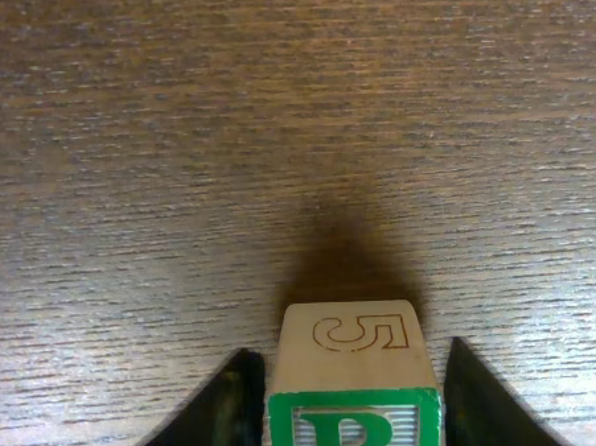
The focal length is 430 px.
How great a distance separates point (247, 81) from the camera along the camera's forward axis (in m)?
0.088

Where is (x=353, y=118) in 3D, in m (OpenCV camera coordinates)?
(0.012, -0.022, 0.089)

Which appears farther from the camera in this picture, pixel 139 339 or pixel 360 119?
pixel 139 339

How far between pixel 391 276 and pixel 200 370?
54 mm

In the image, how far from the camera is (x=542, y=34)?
0.261 ft

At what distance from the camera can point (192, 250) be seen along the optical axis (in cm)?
10.1

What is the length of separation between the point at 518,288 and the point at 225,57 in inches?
3.26

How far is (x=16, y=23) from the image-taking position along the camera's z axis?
0.089 metres

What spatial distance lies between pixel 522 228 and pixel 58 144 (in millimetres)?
103

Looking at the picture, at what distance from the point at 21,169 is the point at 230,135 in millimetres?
47

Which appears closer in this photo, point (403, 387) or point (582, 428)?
point (403, 387)

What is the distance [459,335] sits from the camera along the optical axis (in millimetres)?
102

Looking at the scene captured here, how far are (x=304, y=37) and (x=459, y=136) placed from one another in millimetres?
38

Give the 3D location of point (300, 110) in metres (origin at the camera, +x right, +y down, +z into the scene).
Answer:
(0.001, -0.023, 0.089)

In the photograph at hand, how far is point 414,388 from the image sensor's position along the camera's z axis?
0.073 meters

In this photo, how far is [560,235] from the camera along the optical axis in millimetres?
92

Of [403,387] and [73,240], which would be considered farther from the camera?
[73,240]

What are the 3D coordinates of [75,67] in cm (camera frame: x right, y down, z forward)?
(-4.5, -3.2, 9.1)

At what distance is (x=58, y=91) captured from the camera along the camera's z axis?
0.305 feet

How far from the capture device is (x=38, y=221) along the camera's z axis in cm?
10.3

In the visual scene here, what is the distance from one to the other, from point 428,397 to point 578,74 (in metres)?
0.070
